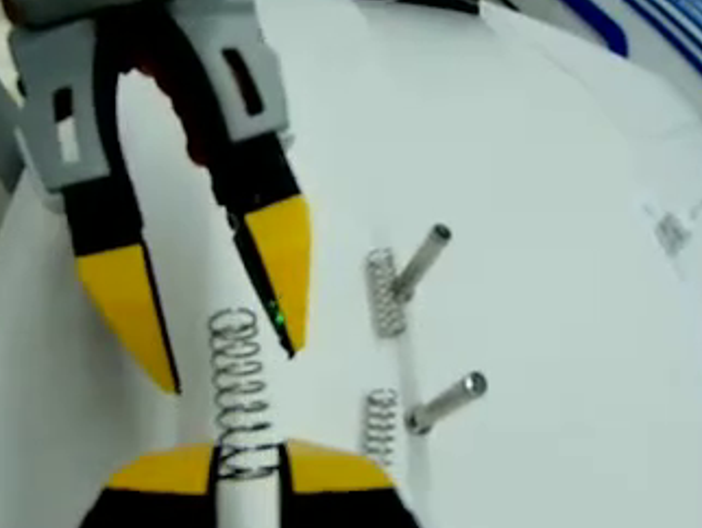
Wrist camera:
In this image, the depth of the spot at (441, 378) is roughly 0.252 m.
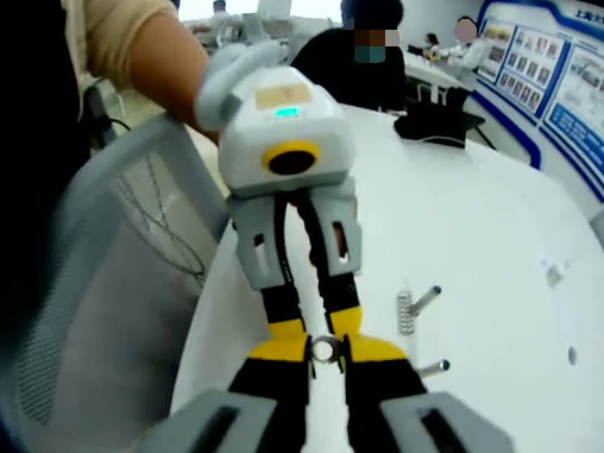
In this image, the depth of the spot at (211, 35) is roughly 2.521 m.
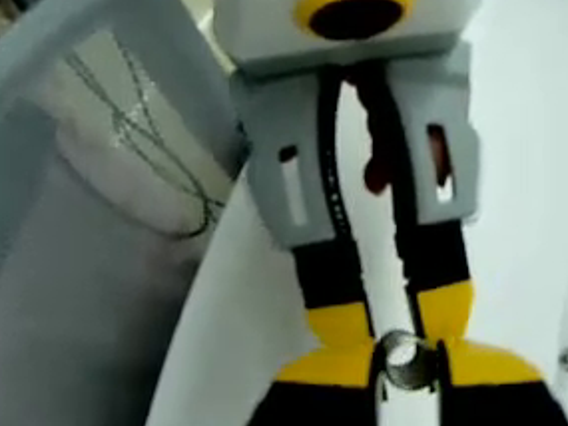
In this image, the depth of the spot at (523, 373) is roughly 0.077 m.
